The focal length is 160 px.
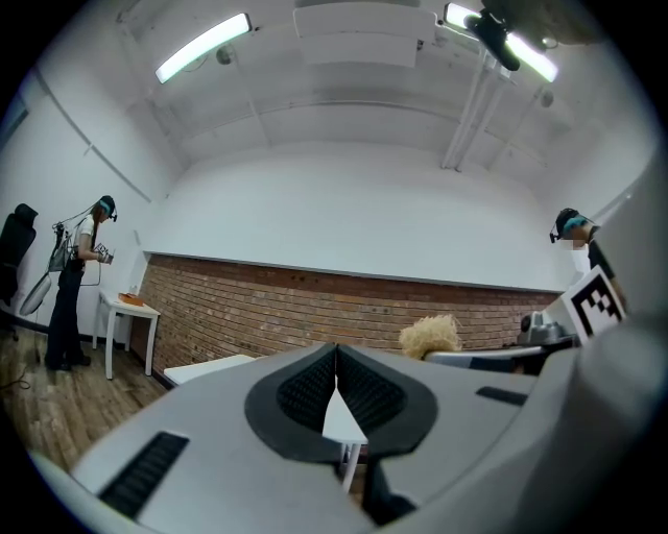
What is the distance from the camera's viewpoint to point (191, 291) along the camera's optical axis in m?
1.255

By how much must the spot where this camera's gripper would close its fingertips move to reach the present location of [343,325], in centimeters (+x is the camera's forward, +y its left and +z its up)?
(97.2, -6.1, -37.2)

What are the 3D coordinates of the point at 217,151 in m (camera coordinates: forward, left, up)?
(1.800, 1.820, 1.799)

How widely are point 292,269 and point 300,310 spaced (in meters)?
0.337

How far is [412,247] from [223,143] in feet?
9.320

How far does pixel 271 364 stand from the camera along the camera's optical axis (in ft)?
0.248

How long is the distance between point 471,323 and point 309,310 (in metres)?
1.309

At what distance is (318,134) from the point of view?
5.399 feet

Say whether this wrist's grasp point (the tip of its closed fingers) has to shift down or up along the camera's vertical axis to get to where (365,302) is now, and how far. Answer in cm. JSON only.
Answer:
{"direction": "down", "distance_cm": 21.6}

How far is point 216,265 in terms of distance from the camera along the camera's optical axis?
1.334 m

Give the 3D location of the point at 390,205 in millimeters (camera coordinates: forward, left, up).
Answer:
(1269, -489, 524)

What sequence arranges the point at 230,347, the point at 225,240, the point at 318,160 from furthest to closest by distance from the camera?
the point at 318,160, the point at 225,240, the point at 230,347

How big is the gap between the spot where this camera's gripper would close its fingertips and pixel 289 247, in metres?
1.138

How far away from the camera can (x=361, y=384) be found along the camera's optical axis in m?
0.079

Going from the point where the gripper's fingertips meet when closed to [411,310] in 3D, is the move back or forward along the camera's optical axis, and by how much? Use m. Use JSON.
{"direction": "forward", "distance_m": 0.977}

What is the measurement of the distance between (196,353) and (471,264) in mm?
2473

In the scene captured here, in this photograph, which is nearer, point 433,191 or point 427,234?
point 427,234

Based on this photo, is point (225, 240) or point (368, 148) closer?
point (225, 240)

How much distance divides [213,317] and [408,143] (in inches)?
113.43

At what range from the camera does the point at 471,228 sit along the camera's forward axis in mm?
1154

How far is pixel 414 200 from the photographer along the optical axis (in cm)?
128.1

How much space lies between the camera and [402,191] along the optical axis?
1326mm

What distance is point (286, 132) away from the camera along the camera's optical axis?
1635 millimetres

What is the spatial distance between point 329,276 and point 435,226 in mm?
987

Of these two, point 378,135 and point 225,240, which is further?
point 378,135

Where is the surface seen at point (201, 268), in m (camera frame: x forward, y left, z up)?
(1.337, 1.351, -0.021)

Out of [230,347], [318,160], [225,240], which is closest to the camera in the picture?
[230,347]
